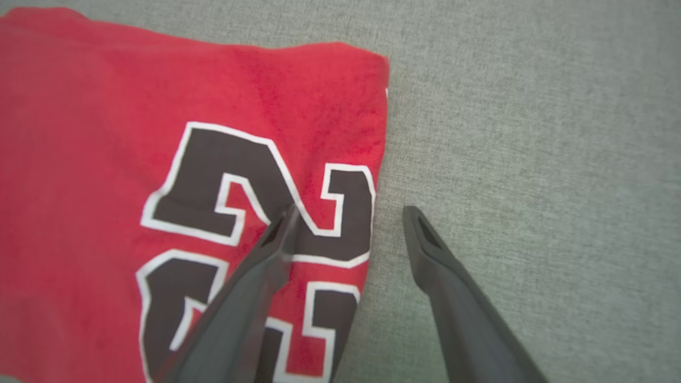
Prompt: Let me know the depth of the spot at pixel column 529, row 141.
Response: 11.2 cm.

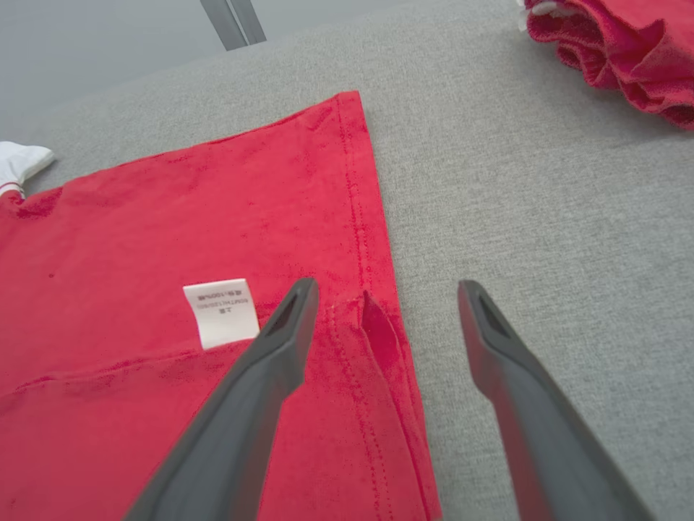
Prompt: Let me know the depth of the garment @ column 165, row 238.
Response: 22.5 cm.

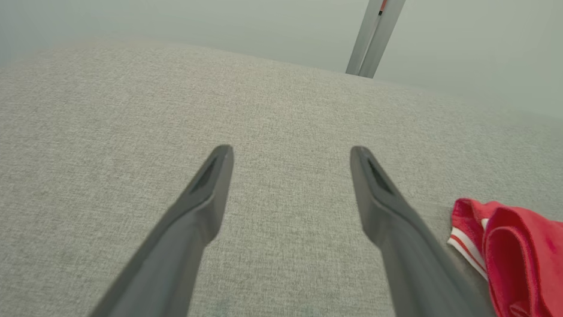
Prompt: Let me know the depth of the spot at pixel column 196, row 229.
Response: 7.5 cm.

